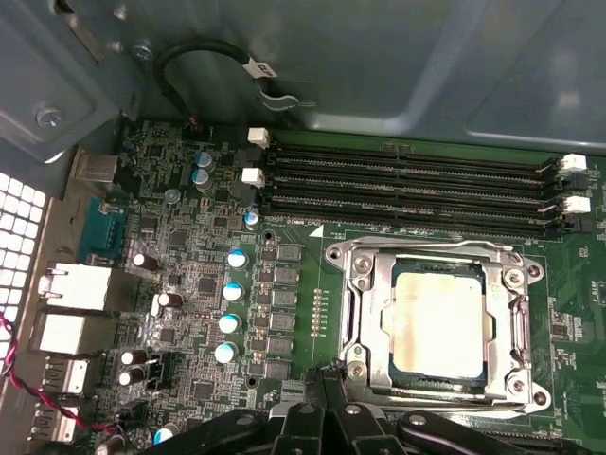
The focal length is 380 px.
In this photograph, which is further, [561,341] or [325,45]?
[561,341]

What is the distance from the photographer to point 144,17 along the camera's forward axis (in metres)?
0.130

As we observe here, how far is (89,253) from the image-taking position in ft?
0.563

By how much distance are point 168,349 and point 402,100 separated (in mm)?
155

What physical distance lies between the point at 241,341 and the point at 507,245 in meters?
0.133

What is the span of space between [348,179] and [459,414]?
11.7cm

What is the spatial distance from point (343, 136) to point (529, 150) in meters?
0.096

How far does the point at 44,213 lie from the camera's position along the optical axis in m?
0.146

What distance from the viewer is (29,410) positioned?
0.146 m

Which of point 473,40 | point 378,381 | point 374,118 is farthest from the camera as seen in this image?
point 374,118

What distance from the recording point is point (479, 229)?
0.592ft

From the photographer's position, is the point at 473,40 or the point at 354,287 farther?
the point at 354,287

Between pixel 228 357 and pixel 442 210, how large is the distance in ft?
0.397

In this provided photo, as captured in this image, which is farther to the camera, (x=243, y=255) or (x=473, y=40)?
(x=243, y=255)

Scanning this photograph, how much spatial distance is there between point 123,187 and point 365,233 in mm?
116

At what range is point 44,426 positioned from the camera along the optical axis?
14.9 cm

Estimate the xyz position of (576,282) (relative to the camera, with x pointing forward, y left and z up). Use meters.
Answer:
(0.177, -0.131, -0.023)

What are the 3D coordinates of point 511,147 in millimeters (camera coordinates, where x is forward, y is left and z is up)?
(192, -108, 44)

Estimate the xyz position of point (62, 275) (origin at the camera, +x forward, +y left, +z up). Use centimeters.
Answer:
(14.8, 9.5, -1.7)

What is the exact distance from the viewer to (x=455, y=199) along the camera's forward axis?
0.184 meters

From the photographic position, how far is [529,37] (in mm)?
125

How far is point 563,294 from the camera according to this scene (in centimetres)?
17.5

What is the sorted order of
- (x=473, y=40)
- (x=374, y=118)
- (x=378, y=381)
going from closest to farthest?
1. (x=473, y=40)
2. (x=378, y=381)
3. (x=374, y=118)
